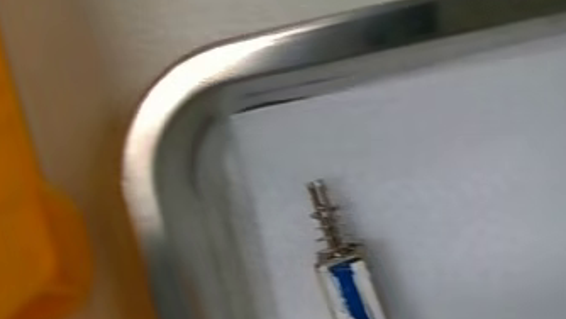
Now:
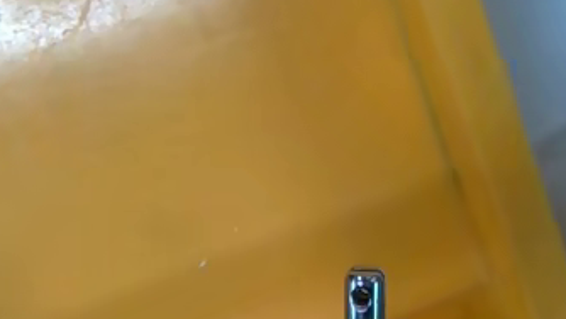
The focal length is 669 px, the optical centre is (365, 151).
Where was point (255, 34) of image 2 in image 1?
out of view
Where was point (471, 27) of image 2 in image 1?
out of view
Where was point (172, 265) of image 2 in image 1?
out of view
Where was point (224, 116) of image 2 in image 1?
out of view
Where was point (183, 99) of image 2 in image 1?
out of view
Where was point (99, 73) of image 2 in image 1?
out of view
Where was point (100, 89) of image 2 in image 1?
out of view
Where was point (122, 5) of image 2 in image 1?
out of view
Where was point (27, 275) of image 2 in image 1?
out of view
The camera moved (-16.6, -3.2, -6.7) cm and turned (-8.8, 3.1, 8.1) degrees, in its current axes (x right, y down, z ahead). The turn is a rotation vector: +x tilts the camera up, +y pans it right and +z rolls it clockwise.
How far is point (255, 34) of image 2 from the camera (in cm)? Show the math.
Match in image 1: out of view, so can't triangulate
Depth by eye ≈ 24.8 cm
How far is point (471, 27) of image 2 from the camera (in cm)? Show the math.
Match in image 1: out of view, so can't triangulate
Depth by eye ≈ 18.4 cm
